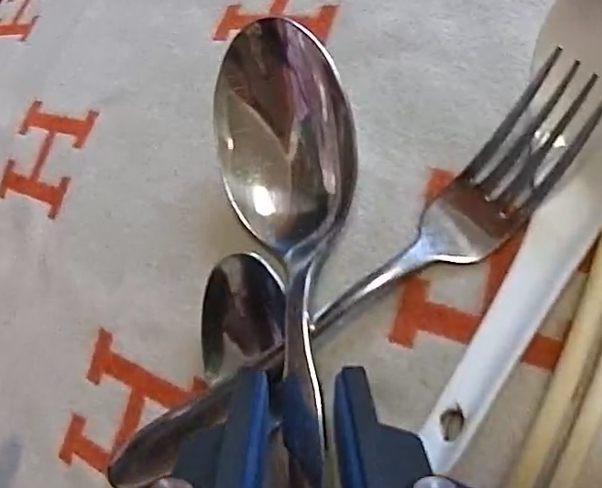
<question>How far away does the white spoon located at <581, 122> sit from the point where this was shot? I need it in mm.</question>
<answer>113 mm</answer>
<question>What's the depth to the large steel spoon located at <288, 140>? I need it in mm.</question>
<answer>134 mm</answer>
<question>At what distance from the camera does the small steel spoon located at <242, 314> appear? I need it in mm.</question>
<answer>141 mm</answer>
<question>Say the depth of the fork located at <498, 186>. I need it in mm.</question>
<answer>128 mm</answer>
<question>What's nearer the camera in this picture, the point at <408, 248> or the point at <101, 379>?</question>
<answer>the point at <408, 248></answer>
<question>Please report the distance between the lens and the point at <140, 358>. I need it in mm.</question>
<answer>156 mm</answer>
